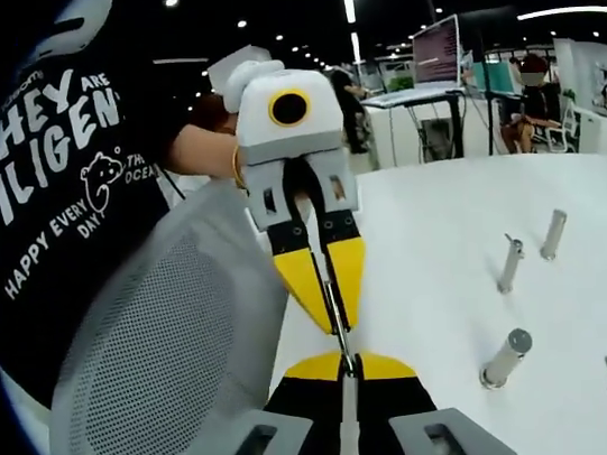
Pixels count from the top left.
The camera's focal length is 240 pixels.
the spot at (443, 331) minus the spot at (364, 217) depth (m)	-0.21
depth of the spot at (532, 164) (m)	0.36
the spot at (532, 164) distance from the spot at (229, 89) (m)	0.64
